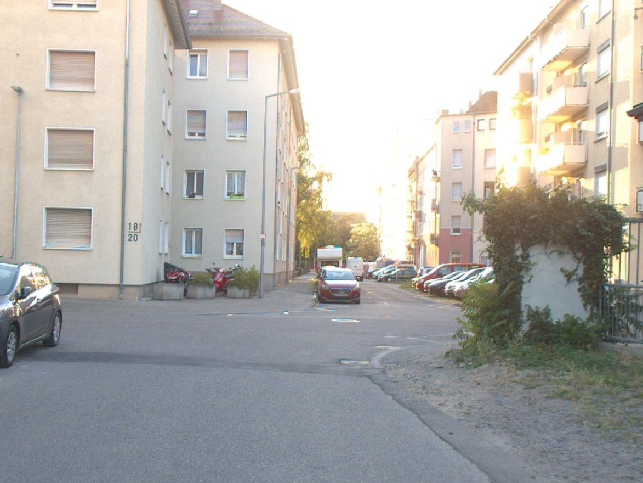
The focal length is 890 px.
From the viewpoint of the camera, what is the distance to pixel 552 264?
1481 centimetres

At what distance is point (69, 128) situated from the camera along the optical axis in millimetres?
31742

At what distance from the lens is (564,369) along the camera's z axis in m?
12.0

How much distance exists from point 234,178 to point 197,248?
4279 mm

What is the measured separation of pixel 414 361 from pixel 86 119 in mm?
20518

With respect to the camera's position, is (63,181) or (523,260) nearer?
(523,260)

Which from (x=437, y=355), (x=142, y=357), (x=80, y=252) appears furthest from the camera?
(x=80, y=252)

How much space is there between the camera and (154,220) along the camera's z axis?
118ft

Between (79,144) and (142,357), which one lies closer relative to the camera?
(142,357)

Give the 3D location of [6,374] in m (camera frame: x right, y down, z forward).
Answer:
(-4.42, 1.77, 12.07)

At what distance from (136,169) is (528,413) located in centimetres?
2418

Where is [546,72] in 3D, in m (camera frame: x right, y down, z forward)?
(12.74, -9.14, 51.74)

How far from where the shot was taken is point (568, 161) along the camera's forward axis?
151ft

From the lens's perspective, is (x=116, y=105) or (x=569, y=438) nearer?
(x=569, y=438)

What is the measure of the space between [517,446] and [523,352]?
17.3 feet

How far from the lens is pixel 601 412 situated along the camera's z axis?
29.9 feet

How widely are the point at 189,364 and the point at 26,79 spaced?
21.1 meters

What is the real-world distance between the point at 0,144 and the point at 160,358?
2013 centimetres

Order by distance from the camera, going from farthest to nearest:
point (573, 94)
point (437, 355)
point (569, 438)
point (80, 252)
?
point (573, 94), point (80, 252), point (437, 355), point (569, 438)

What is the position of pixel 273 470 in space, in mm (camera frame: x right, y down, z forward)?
(-385, 1743, 7041)

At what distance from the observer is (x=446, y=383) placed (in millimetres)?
12343

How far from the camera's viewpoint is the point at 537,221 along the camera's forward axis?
14.6 m

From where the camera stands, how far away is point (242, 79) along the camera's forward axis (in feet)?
161
